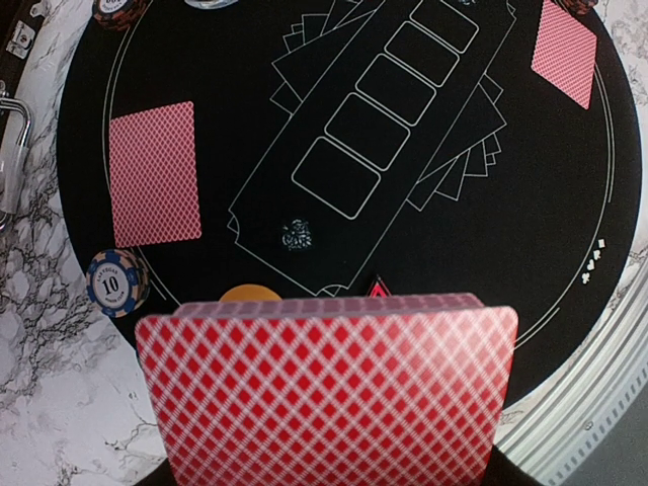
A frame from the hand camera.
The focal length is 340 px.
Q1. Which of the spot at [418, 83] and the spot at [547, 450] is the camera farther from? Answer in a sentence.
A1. Ranking the spot at [418, 83] and the spot at [547, 450] by depth, the farther comes out as the spot at [547, 450].

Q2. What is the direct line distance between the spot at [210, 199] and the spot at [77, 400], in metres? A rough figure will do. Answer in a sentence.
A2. A straight line from the spot at [210, 199] to the spot at [77, 400] would be 0.20 meters long.

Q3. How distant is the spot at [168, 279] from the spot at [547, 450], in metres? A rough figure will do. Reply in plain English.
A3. Straight-line distance, the spot at [547, 450] to the spot at [168, 279]: 0.35 meters.

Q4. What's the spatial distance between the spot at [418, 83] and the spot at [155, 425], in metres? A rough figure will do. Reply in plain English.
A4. Straight-line distance, the spot at [418, 83] to the spot at [155, 425]: 0.30 meters.

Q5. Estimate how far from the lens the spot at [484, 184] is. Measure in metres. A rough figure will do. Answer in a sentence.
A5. Relative to the camera, the spot at [484, 184] sits at a depth of 0.21 meters.

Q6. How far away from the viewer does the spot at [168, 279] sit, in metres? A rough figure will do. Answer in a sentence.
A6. The estimated depth of the spot at [168, 279] from the camera is 0.20 meters.

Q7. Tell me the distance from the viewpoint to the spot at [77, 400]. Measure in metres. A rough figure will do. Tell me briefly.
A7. The spot at [77, 400] is at a depth of 0.20 meters.

